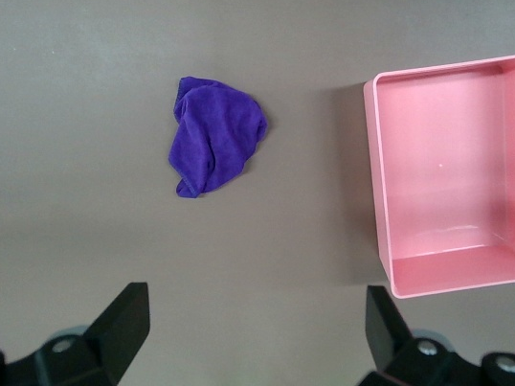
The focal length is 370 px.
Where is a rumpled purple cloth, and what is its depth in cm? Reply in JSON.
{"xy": [214, 147], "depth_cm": 56.1}
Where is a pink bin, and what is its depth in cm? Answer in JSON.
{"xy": [379, 186], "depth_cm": 54.5}
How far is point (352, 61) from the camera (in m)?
0.570
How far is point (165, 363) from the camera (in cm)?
65.3
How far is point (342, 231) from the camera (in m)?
0.617
